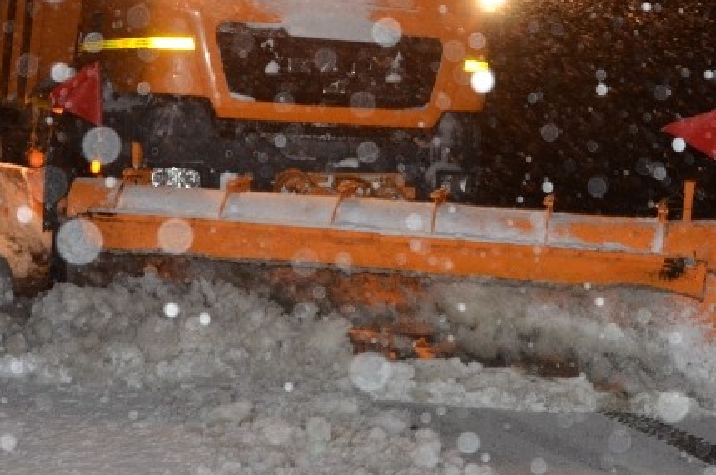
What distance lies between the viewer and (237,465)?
16.3ft

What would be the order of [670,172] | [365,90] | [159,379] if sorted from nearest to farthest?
[159,379]
[365,90]
[670,172]

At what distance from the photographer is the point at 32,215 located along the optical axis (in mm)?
8854

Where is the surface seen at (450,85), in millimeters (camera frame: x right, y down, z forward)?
(576, -943, 8427)

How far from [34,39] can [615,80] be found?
52.5ft

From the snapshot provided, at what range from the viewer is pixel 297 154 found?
819 centimetres

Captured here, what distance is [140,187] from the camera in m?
7.16

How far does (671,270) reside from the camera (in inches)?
269

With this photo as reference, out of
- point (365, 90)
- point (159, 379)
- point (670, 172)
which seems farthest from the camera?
point (670, 172)

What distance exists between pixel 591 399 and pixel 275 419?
6.15ft

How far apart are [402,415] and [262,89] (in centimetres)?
264

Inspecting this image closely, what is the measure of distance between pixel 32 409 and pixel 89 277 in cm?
133

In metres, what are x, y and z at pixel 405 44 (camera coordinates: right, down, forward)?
(0.29, -1.18, 8.26)

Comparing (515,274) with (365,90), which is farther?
(365,90)

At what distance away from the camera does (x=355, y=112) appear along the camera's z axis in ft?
26.9

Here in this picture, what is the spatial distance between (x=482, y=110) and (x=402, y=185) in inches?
36.3

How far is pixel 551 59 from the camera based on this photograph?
24.5 m

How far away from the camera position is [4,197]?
974 cm

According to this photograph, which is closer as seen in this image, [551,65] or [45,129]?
[45,129]

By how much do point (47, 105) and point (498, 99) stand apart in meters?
13.8

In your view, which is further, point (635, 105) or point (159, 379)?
point (635, 105)

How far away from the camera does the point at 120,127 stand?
807cm

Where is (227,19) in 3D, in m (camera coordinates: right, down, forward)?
(-0.75, -1.26, 7.89)
